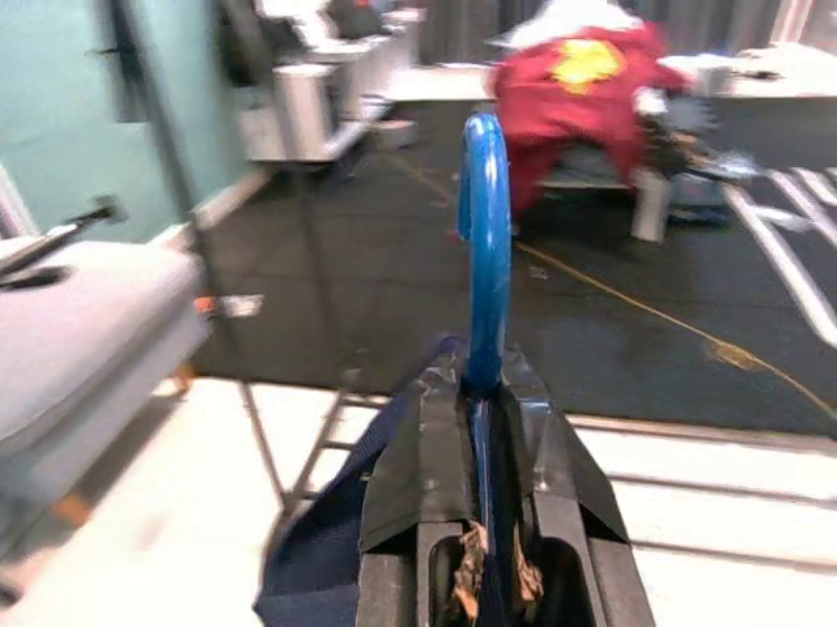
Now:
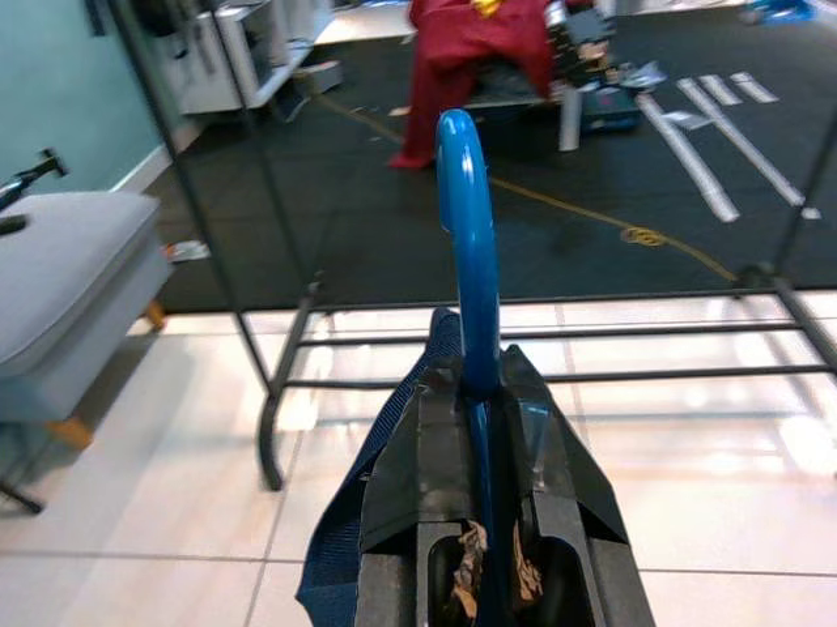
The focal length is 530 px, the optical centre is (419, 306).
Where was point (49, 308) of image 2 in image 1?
[60, 381]
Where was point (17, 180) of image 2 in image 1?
[72, 225]
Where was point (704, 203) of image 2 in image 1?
[802, 319]
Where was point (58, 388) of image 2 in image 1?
[57, 467]
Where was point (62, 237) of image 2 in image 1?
[94, 296]
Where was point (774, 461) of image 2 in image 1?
out of view
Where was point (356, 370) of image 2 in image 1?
hidden
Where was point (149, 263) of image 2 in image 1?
[183, 327]
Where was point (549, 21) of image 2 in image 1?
[642, 107]
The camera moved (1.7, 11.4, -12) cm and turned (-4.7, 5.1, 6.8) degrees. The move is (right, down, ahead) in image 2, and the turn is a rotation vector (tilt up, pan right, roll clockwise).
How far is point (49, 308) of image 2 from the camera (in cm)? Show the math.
In image 1: (60, 381)
Lens distortion: small
Corrected for the turn = (60, 381) rotated by (4.7, -5.1, -6.8) degrees = (1, 388)
Shift in y = 388 - 308 = 80 px
Pixels from centre = 388 - 306 = 82 px
Depth = (focal length * move down - pixels from centre * move ahead) / shift = (530 * 11.4 - 82 * (-12)) / 80 = (6042 - (-984)) / 80 = 7026 / 80 = 87.8 cm
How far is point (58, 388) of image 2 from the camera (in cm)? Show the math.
In image 1: (57, 467)
Lens distortion: small
Corrected for the turn = (57, 467) rotated by (4.7, -5.1, -6.8) degrees = (14, 475)
Shift in y = 475 - 388 = 87 px
Pixels from centre = 475 - 306 = 169 px
Depth = (focal length * move down - pixels from centre * move ahead) / shift = (530 * 11.4 - 169 * (-12)) / 87 = (6042 - (-2028)) / 87 = 8070 / 87 = 92.8 cm
